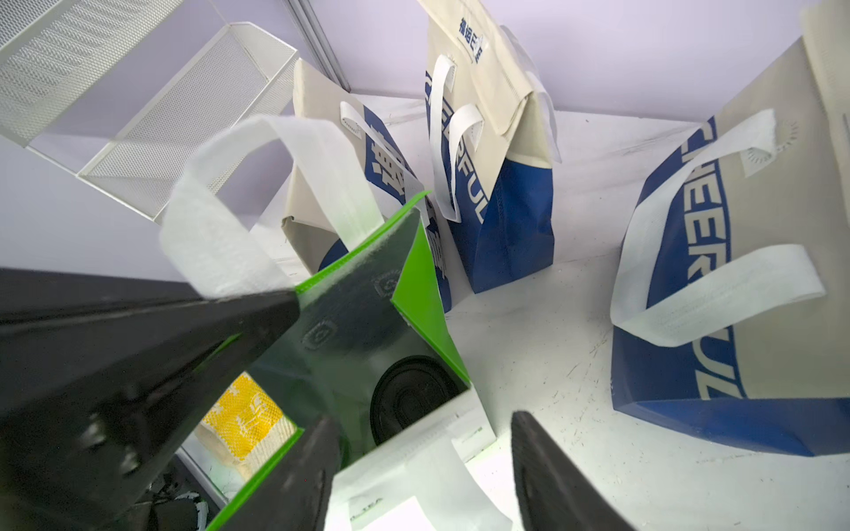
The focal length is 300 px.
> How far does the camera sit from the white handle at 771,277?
140 mm.
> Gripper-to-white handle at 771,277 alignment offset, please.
Right 164 mm and up 18 mm.
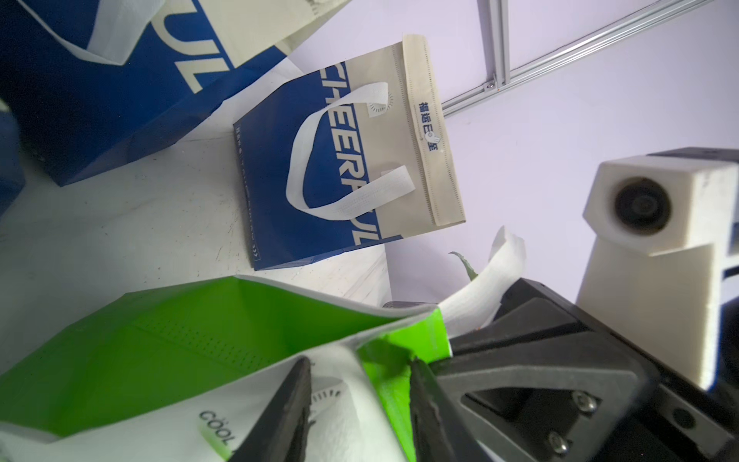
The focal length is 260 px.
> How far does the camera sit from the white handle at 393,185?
256 mm.
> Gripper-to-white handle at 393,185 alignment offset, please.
Right 30 mm and up 7 mm.
